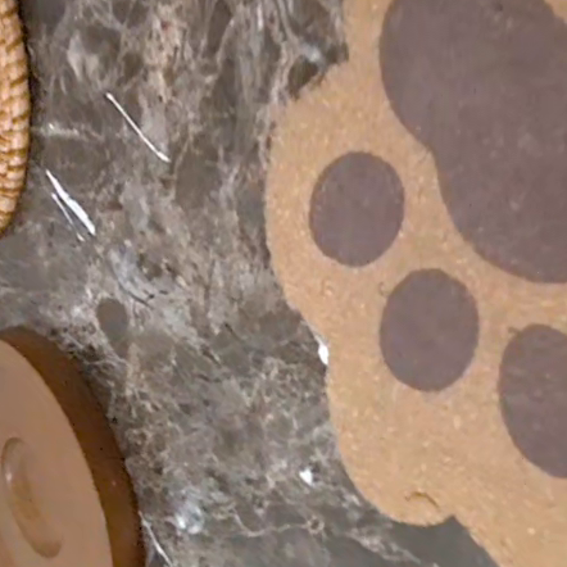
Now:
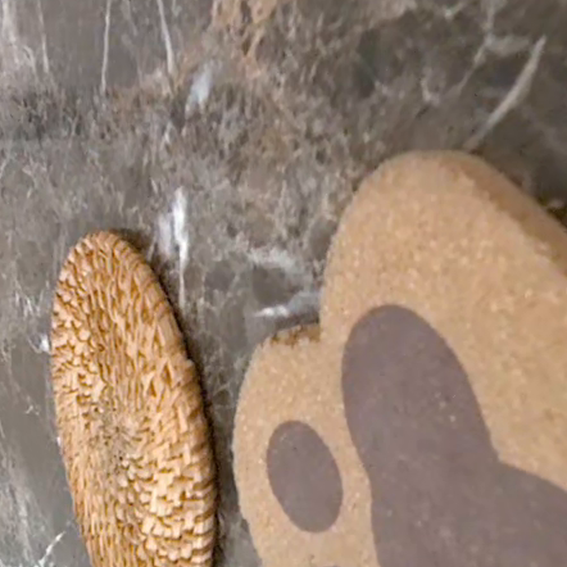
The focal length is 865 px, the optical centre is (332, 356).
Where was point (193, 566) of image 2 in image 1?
[13, 101]
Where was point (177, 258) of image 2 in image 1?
out of view
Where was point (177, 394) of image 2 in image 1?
out of view
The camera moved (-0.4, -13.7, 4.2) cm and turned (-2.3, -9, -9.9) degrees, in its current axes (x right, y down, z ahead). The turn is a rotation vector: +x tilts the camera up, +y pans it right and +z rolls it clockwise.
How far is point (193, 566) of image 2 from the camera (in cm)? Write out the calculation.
Match in image 1: (13, 101)
Lens distortion: small, but non-square pixels can throw off triangulation
Depth by eye ≈ 21.0 cm
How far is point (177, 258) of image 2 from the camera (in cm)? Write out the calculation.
Match in image 1: out of view, so can't triangulate
Depth by eye ≈ 20.5 cm
